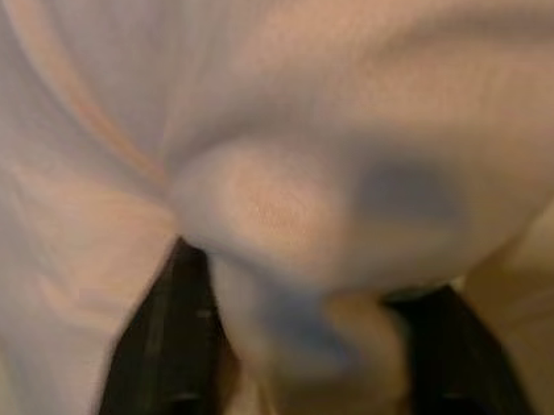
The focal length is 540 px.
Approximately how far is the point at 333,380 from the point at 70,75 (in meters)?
0.076

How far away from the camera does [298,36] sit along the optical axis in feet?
0.196

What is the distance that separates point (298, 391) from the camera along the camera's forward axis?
0.075 meters

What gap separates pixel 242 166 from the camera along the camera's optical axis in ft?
0.219

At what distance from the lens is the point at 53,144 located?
120mm

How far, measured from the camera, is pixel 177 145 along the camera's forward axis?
0.075 meters

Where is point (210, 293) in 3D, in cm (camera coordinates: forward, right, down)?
(7.3, -0.9, 1.1)

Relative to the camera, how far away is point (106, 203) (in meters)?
0.118

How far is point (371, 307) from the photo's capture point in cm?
7.0

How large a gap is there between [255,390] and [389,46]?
0.049m

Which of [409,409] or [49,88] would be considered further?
[49,88]

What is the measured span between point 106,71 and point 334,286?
6.0 centimetres

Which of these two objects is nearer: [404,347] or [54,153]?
[404,347]

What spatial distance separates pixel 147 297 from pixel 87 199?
0.052 meters

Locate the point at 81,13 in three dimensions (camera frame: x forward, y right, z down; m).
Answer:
(0.092, -0.035, -0.035)

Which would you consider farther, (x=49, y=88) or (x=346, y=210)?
(x=49, y=88)

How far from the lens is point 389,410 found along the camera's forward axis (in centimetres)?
7.5

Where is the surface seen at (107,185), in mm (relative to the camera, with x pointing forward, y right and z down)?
(117, -37, -5)

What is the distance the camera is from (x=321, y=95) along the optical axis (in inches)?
2.37
